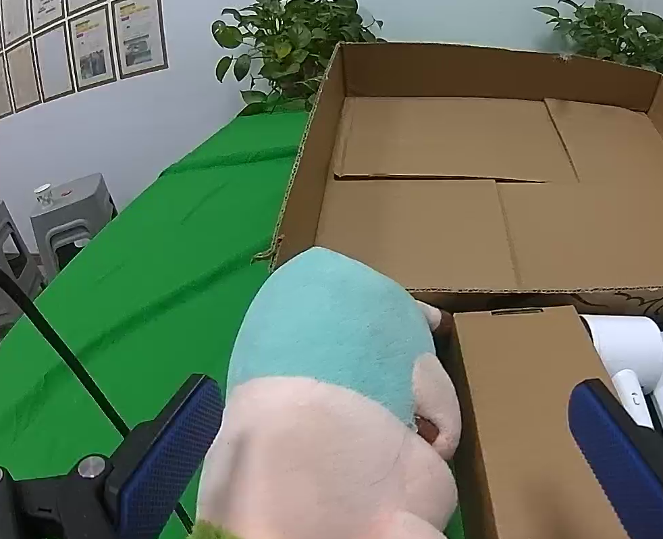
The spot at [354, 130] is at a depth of 47.3 cm.
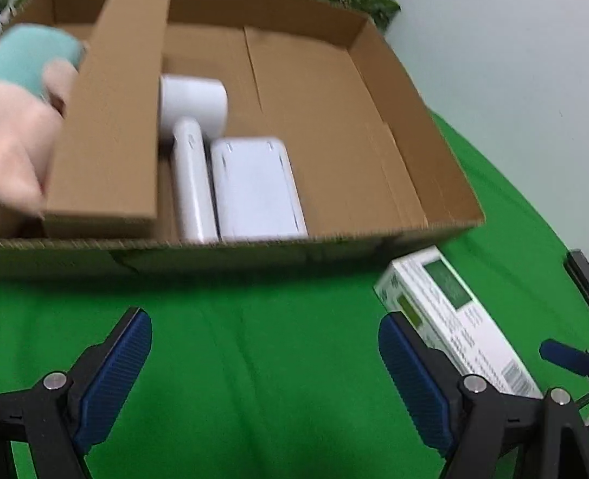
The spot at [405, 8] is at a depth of 87.0 cm.
